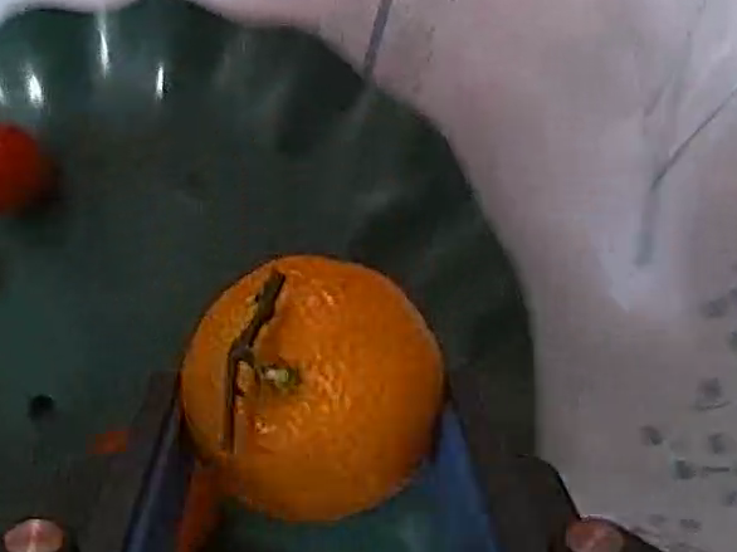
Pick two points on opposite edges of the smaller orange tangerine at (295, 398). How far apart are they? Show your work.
True span ≈ 3.8 cm
Endpoints: (199, 452), (427, 325)
Span in pixels = √((427 − 199)² + (452 − 325)²) = 261 px
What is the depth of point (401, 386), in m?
0.105
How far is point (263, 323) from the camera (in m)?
0.104
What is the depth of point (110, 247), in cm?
20.7
